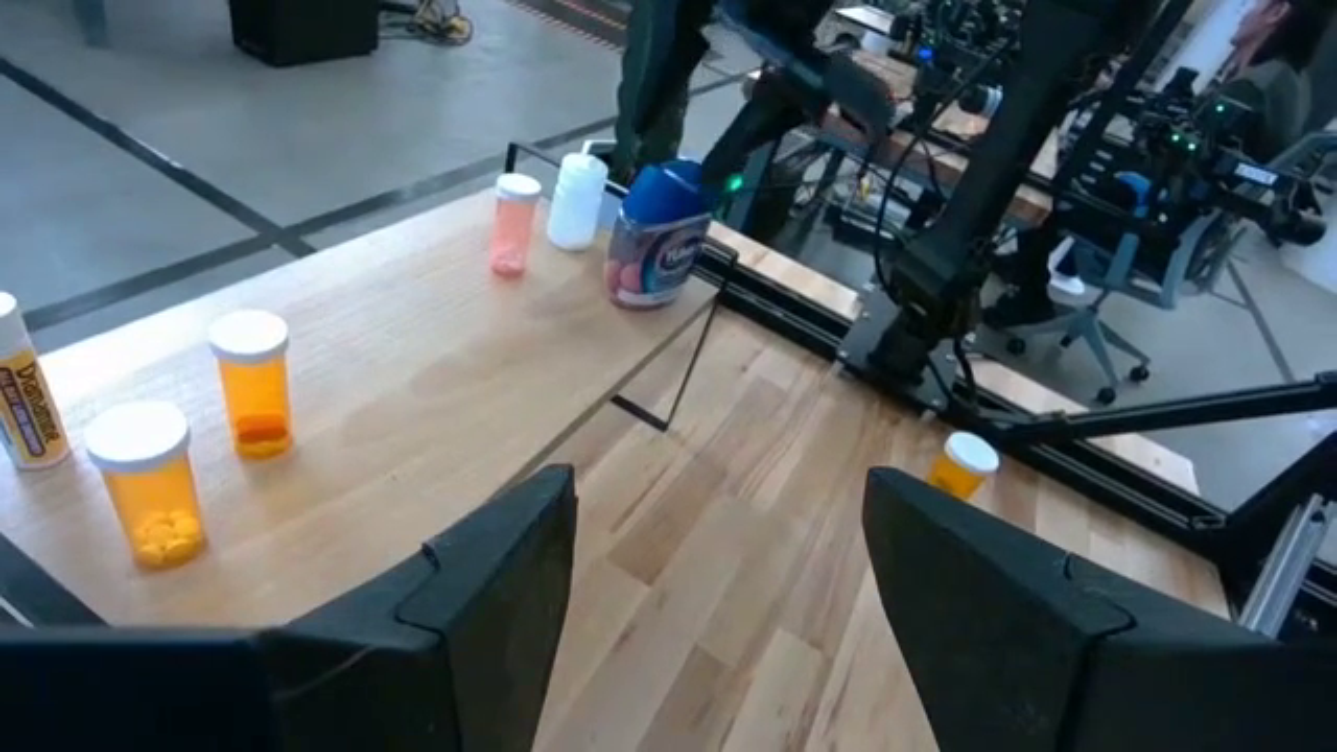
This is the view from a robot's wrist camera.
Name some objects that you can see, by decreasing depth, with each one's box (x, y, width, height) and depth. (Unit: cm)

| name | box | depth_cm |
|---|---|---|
| white plastic bottle | [547, 152, 61, 99] | 47.9 |
| clear plastic container | [604, 159, 106, 150] | 41.7 |
| clear plastic container | [489, 173, 52, 105] | 41.3 |
| clear plastic container | [209, 311, 83, 149] | 26.1 |
| clear plastic container | [86, 401, 121, 167] | 21.0 |

